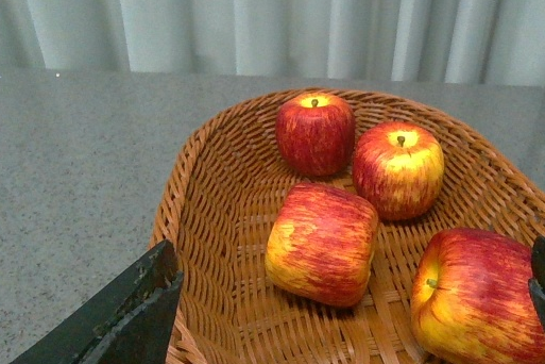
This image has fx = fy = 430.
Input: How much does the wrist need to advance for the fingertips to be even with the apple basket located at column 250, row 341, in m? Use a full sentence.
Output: Moving straight along its axis, the tool tip reaches the level of the apple basket located at column 250, row 341 after 0.076 m.
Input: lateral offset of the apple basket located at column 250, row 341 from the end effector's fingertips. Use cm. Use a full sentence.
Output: The left/right gap between the gripper fingers and the apple basket located at column 250, row 341 measures 4.1 cm to the left.
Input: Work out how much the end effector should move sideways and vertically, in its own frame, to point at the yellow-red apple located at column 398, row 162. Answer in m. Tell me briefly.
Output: You'd move 0.056 m to the right and 0.084 m down.
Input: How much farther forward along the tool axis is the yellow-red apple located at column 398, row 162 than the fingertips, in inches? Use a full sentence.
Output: Along the gripper's pointing direction, the yellow-red apple located at column 398, row 162 lies ahead of the fingertips by 7.0 in.
